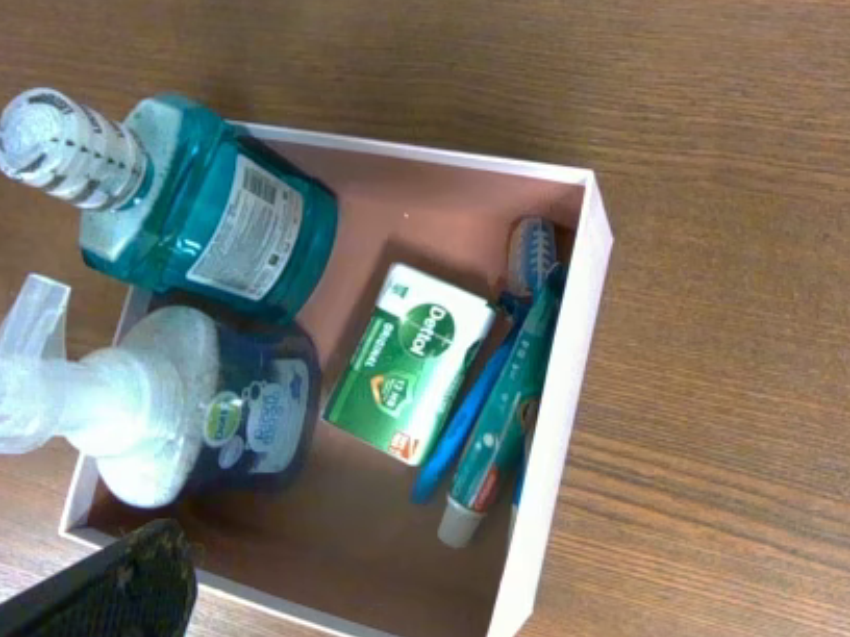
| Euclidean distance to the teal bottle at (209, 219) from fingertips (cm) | 23.8 |
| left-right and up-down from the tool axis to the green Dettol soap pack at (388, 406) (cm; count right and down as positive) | -6.2, 10.6 |
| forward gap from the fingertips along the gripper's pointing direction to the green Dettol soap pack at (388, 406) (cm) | 20.4 |
